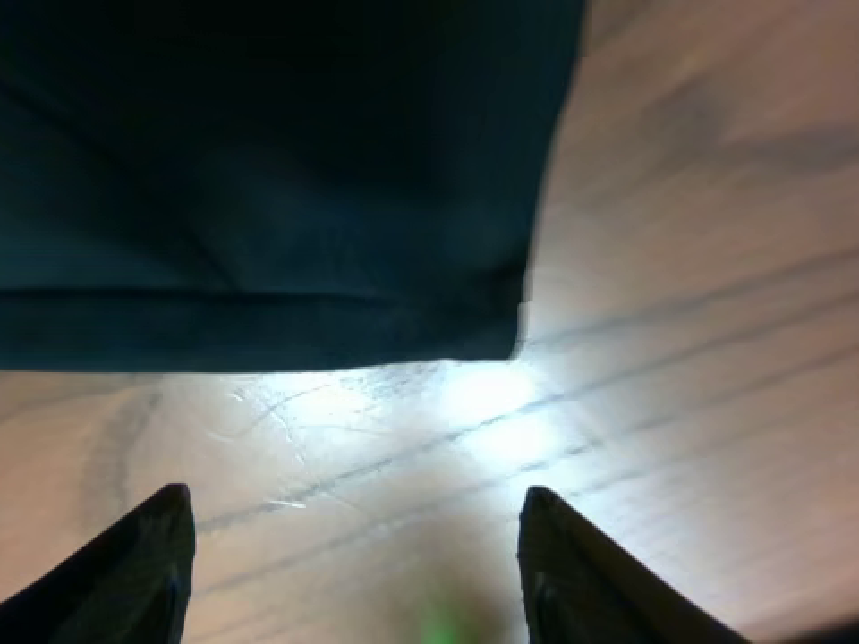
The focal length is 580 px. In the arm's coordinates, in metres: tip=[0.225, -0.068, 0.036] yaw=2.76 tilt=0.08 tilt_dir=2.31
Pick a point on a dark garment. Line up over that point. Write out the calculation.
Dark garment: at (142, 185)
Where the gripper would land: (344, 375)
Offset right in the image ≈ -0.040 m
Offset up in the image ≈ 0.045 m
Image right, in the arm's axes = (cos(yaw), sin(yaw)) = (cos(2.76), sin(2.76)) = (-0.928, 0.372)
Image up, in the arm's axes = (-sin(yaw), cos(yaw)) = (-0.372, -0.928)
Move = offset right × image right + offset up × image up = -0.040 × (-0.928, 0.372) + 0.045 × (-0.372, -0.928) = (0.020, -0.057) m
Goal = tip + move = (0.225, -0.068) + (0.020, -0.057) = (0.245, -0.125) m
Distance to move = √(0.020² + (-0.057)²) = 0.060 m
Lined up before the move (within 0.02 m)? 0.060 ≥ 0.02, so no
